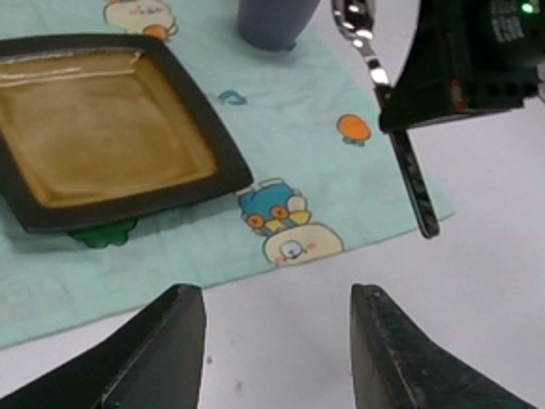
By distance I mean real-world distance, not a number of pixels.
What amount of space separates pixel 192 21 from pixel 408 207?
290mm

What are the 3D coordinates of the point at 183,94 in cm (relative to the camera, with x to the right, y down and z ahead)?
(-7.7, -9.6, 64.7)

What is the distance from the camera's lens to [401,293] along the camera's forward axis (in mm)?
606

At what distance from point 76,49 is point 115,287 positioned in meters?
0.231

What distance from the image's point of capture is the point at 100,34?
65.7 cm

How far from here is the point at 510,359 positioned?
0.599 meters

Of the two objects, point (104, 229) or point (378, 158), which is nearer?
point (104, 229)

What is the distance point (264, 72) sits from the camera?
0.740 m

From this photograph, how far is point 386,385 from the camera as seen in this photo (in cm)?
9.0

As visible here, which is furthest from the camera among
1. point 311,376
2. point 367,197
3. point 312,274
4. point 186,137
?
point 367,197

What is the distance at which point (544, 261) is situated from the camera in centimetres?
69.7

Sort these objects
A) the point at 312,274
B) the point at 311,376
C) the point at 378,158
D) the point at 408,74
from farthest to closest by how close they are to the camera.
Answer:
the point at 378,158 → the point at 312,274 → the point at 311,376 → the point at 408,74

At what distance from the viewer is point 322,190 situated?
0.655 metres

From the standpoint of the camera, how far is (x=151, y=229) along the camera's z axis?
561 millimetres

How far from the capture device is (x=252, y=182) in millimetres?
605

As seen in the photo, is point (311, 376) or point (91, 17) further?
point (91, 17)

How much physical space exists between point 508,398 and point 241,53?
27.00 inches

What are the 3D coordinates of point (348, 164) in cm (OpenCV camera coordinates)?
(7.2, -3.8, 69.1)

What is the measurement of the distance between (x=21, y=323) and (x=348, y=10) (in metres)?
0.302

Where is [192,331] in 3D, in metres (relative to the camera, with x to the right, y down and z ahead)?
(-0.014, 0.023, 0.134)

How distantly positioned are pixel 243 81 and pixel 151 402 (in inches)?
25.01

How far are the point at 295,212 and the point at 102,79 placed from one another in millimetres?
203

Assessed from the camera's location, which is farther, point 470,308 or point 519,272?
point 519,272
